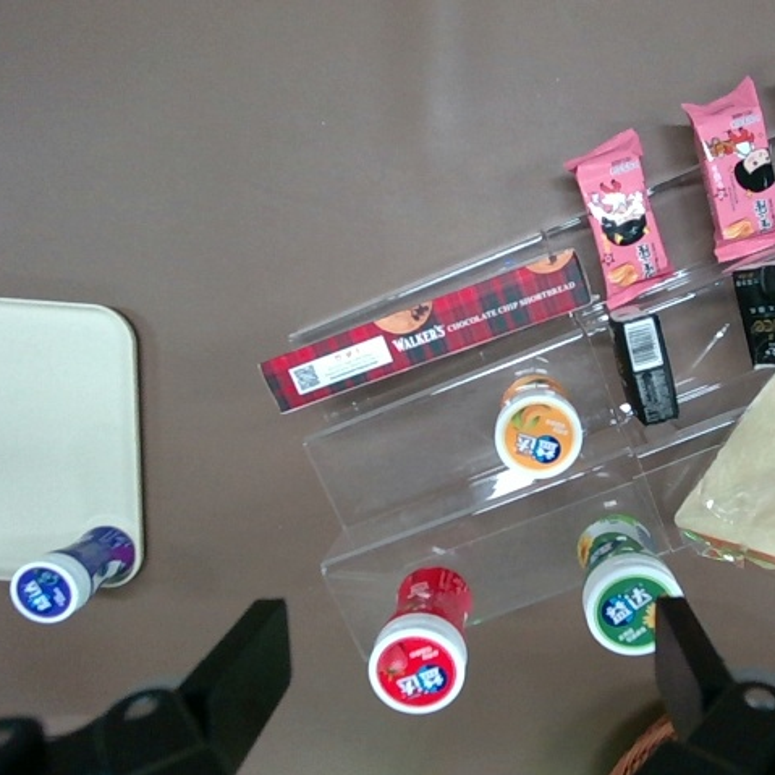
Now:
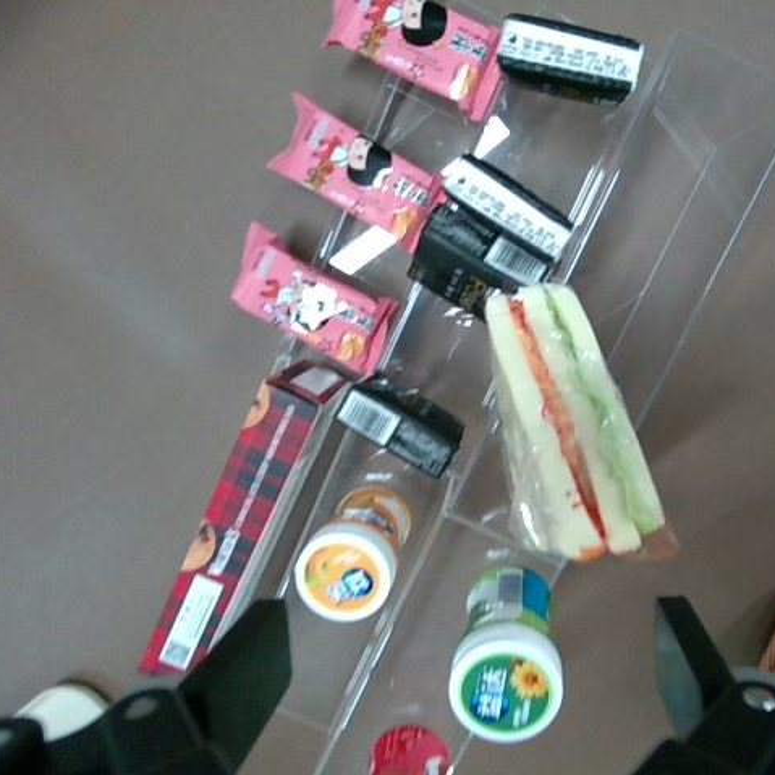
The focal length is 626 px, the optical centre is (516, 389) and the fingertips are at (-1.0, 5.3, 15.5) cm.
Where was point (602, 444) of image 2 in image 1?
out of view
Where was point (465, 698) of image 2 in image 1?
[606, 594]
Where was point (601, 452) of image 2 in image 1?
out of view
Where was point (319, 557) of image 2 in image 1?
[538, 410]
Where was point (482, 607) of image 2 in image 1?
[620, 539]
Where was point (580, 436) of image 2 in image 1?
out of view
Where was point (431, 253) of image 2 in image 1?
out of view
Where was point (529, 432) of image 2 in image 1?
out of view
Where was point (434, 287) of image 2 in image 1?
[745, 296]
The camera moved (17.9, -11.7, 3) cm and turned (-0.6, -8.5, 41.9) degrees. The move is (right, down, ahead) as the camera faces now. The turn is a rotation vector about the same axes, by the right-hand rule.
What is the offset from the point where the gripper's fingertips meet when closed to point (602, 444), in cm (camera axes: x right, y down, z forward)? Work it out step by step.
Same point in image 1: out of view, so can't triangulate
Depth by eye ≈ 27.5 cm
Right of the camera = (x - centre x) · depth / focal length = (602 - 516) · 27.5 / 626 = 3.8 cm
Down from the camera = (y - centre y) · depth / focal length = (444 - 389) · 27.5 / 626 = 2.4 cm
Offset = (right, down, depth) - fingertips = (3.8, 2.4, 27.5) - (-1.0, 5.3, 15.5) = (4.8, -2.9, 12.0) cm
Is that point where the fingertips would close? no
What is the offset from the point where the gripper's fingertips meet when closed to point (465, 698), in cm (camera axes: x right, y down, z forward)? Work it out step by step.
Same point in image 1: (606, 594)
Lens distortion: small
With the camera's turn undone = (606, 594) rotated by (0.6, 8.5, -41.9) degrees = (814, 446)
Parallax in x = 814 - 465 = 349 px
Pixels from centre = 814 - 516 = 298 px
Depth = (focal length · move right - pixels from centre · move ahead) / parallax = (626 · 17.9 - 298 · 3) / 349 = (11205.4 - 894) / 349 = 10311.4 / 349 = 29.5 cm
Right of the camera ≈ -2.5 cm
Down from the camera ≈ 14.7 cm
Offset = (right, down, depth) - fingertips = (-2.5, 14.7, 29.5) - (-1.0, 5.3, 15.5) = (-1.5, 9.4, 14.0) cm
Is that point where the fingertips would close? no
